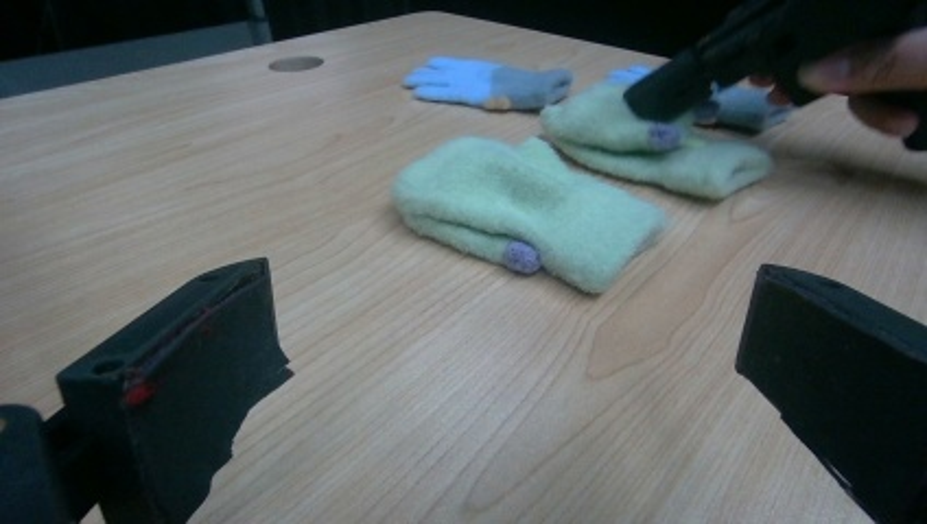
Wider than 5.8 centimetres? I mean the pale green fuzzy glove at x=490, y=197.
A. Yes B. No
A.
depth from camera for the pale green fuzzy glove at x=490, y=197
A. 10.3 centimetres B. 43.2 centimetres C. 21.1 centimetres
C.
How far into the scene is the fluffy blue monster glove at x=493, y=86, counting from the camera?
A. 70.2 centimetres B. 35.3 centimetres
B.
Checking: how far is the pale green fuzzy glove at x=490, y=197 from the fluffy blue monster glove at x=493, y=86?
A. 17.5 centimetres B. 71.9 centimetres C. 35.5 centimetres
A.
